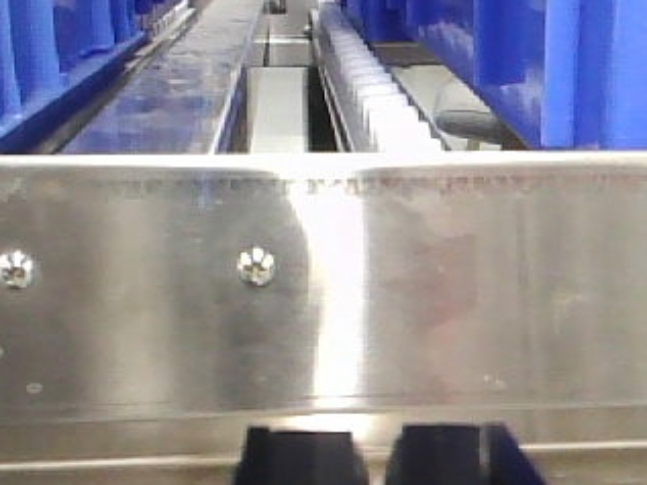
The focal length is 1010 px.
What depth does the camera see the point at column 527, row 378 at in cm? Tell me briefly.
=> About 25.6 centimeters from the camera.
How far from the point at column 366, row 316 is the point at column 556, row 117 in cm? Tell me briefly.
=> Close to 9.4 centimeters.
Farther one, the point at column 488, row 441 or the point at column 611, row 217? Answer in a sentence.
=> The point at column 611, row 217 is the more distant one.
